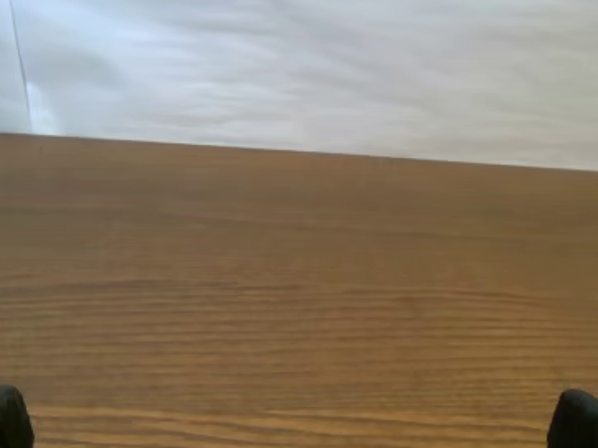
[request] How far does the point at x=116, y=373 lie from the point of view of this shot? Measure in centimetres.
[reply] 32.1 centimetres
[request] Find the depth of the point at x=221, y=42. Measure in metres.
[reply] 0.570 metres
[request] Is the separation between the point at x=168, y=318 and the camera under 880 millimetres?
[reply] yes
